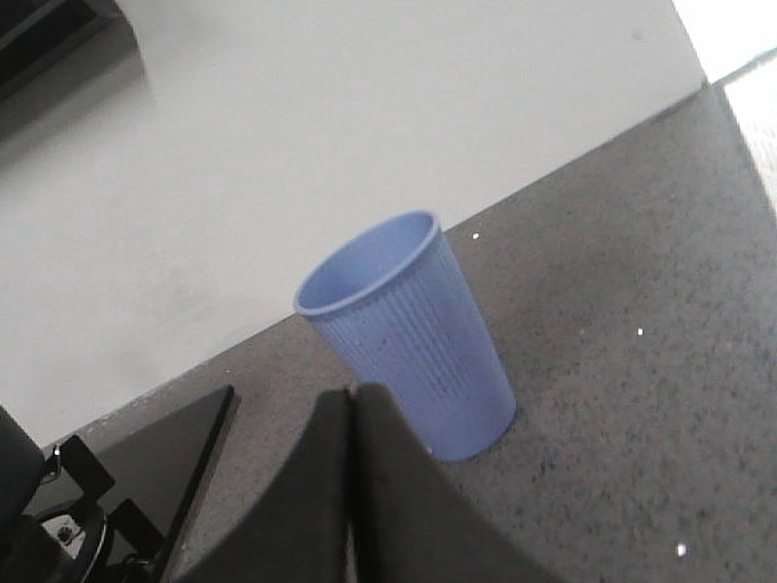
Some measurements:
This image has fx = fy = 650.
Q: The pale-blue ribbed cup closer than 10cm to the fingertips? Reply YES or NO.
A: NO.
